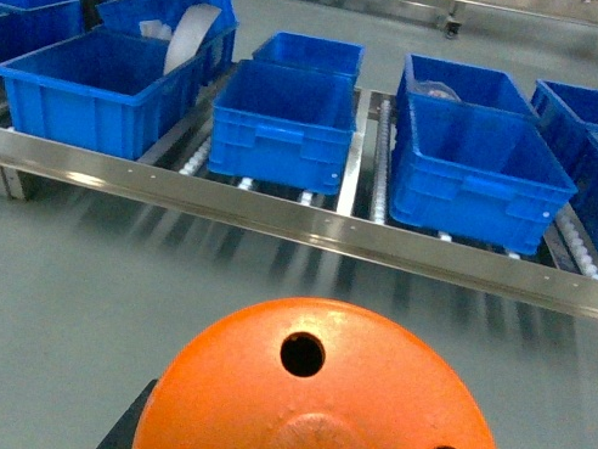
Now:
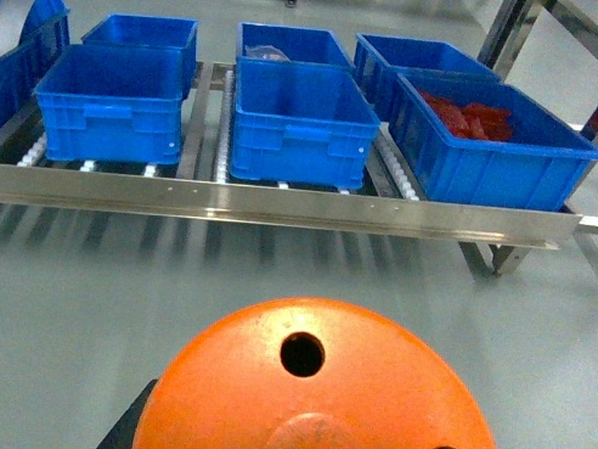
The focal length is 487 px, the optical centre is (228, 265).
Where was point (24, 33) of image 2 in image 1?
[202, 44]
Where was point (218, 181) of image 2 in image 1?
[375, 221]
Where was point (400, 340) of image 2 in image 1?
on the gripper
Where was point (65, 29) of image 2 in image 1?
[231, 42]
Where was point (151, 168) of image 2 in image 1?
[307, 195]
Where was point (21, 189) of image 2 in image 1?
[178, 195]
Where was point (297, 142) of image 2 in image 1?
[473, 195]
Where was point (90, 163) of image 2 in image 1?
[248, 181]
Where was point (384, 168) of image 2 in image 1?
[559, 235]
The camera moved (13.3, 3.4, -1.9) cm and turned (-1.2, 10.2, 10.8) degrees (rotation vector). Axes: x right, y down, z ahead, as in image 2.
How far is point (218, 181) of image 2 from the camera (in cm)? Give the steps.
In image 1: (375, 221)
Lens distortion: small
With the camera's turn undone = (375, 221) rotated by (1.2, -10.2, -10.8) degrees = (274, 194)
Shift in x = 274 − 218 = 56 px
Pixels from centre = 274 − 228 = 46 px
Depth = (focal length × move right − pixels from centre × move ahead) ÷ shift = (487 × 13.3 − 46 × (-1.9)) ÷ 56 = (6477.1 − (-87.4)) ÷ 56 = 6564.5 ÷ 56 = 117.2 cm
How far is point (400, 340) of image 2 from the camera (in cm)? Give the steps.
In image 1: it moves with the camera, so can't triangulate
Estimated depth ≈ 7.4 cm
